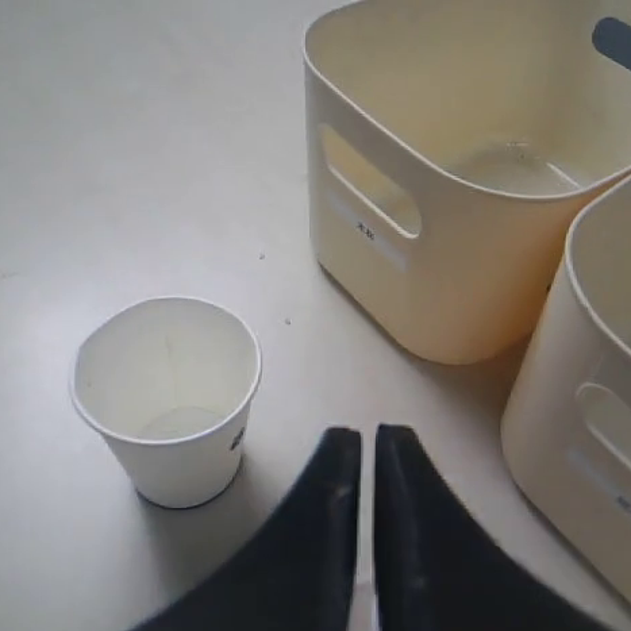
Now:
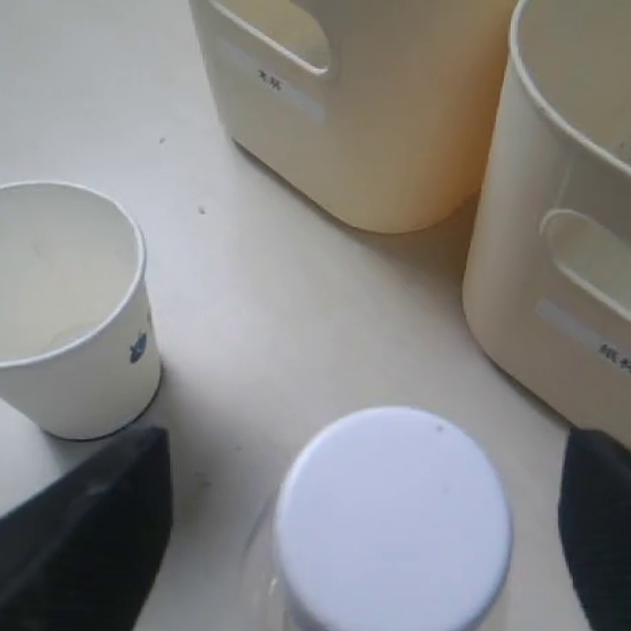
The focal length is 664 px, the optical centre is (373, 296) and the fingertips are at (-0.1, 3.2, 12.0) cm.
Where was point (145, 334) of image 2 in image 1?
[243, 428]
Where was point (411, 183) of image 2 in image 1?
[469, 327]
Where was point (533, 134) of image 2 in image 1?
[575, 323]
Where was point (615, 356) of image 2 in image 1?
[628, 507]
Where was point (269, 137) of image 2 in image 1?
[354, 270]
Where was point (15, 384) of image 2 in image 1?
[145, 457]
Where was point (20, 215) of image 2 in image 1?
[165, 321]
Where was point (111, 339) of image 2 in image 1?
[225, 431]
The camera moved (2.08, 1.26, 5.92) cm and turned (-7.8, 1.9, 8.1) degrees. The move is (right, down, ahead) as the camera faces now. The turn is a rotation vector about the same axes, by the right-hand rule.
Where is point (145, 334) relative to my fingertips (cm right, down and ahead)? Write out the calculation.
Same point in image 1: (243, 428)
Lens distortion: small
With the camera's turn undone = (243, 428) rotated by (7.8, -1.9, -8.1) degrees = (236, 355)
Shift in x = 236 - 145 = 91 px
Pixels from centre = 236 - 373 = -137 px
Depth = (focal length × move right - pixels from centre × move ahead) / shift = (664 × 2.08 - (-137) × 5.92) / 91 = (1381.12 - (-811.04)) / 91 = 2192.16 / 91 = 24.1 cm
Right of the camera = (x - centre x) × depth / focal length = (145 - 373) × 24.1 / 664 = -8.3 cm
Down from the camera = (y - centre y) × depth / focal length = (334 - 296) × 24.1 / 664 = 1.4 cm
From the fingertips = (right, down, depth) - fingertips = (-8.3, 1.4, 24.1) - (-0.1, 3.2, 12.0) = (-8.2, -1.8, 12.1) cm
Would closing now pinch that exact spot? no
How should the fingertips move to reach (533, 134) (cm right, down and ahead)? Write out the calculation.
Same point in image 1: (575, 323)
Lens distortion: small
With the camera's turn undone = (575, 323) rotated by (7.8, -1.9, -8.1) degrees = (548, 206)
Shift in y = 206 - 134 = 72 px
Pixels from centre = 206 - 296 = -90 px
Depth = (focal length × move down - pixels from centre × move ahead) / shift = (664 × 1.26 - (-90) × 5.92) / 72 = (836.64 - (-532.8)) / 72 = 1369.44 / 72 = 19.0 cm
Right of the camera = (x - centre x) × depth / focal length = (533 - 373) × 19.0 / 664 = 4.6 cm
Down from the camera = (y - centre y) × depth / focal length = (134 - 296) × 19.0 / 664 = -4.6 cm
From the fingertips = (right, down, depth) - fingertips = (4.6, -4.6, 19.0) - (-0.1, 3.2, 12.0) = (4.7, -7.8, 7.0) cm
Would closing now pinch that exact spot? no
